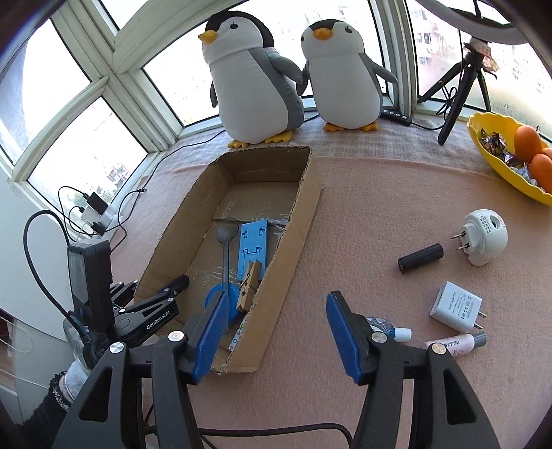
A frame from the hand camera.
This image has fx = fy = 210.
sensor-to-black cylinder at (420, 258) distance (mm) = 180
real distance the spot at pixel (405, 111) to the white charger at (455, 305) (mm) = 367
the small white-capped bottle at (400, 333) observed depth (mm) = 155
